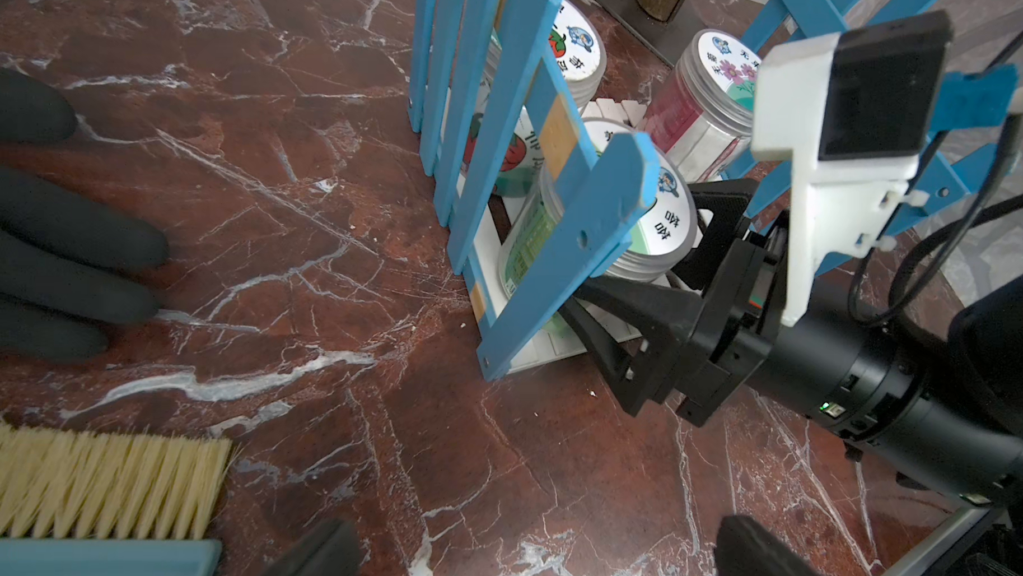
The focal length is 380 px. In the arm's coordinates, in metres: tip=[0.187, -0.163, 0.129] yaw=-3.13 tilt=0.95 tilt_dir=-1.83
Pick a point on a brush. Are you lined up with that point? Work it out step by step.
Brush: at (116, 484)
Where the gripper would land if lowered vertically: (451, 522)
Error right in the image ≈ -0.141 m
Error up in the image ≈ 0.015 m
Image right, in the arm's axes = (cos(yaw), sin(yaw)) = (cos(-3.13), sin(-3.13)) = (-1.000, -0.012)
Image up, in the arm's axes = (-sin(yaw), cos(yaw)) = (0.012, -1.000)
Move = error right × image right + error up × image up = -0.141 × (-1.000, -0.012) + 0.015 × (0.012, -1.000) = (0.141, -0.013) m
Target = tip + move = (0.187, -0.163) + (0.141, -0.013) = (0.328, -0.176) m
Distance to move = √(0.141² + (-0.013)²) = 0.142 m
Lined up (within 0.02 m)? 0.142 ≥ 0.02, so no
